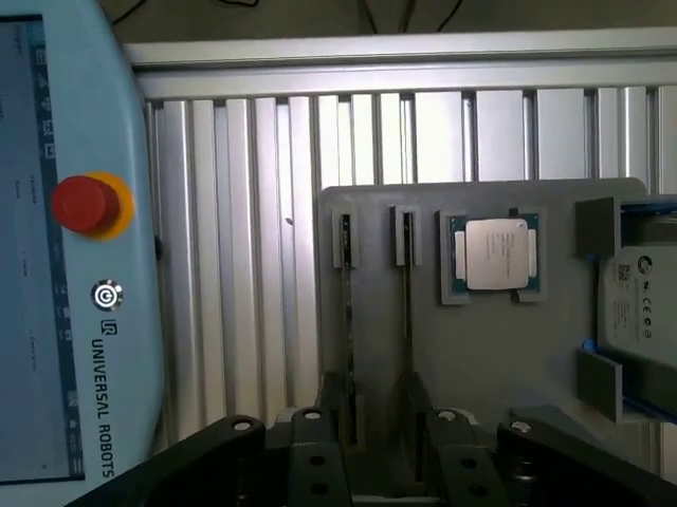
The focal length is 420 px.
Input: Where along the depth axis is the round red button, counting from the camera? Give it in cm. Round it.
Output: approx. 21 centimetres
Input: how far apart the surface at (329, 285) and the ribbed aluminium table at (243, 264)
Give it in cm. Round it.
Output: approx. 6 centimetres
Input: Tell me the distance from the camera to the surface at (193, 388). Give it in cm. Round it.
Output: approx. 27 centimetres
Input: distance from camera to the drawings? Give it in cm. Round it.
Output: not in the image
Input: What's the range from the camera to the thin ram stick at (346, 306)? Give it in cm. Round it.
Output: approx. 26 centimetres
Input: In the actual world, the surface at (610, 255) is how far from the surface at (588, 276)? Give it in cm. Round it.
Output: approx. 4 centimetres
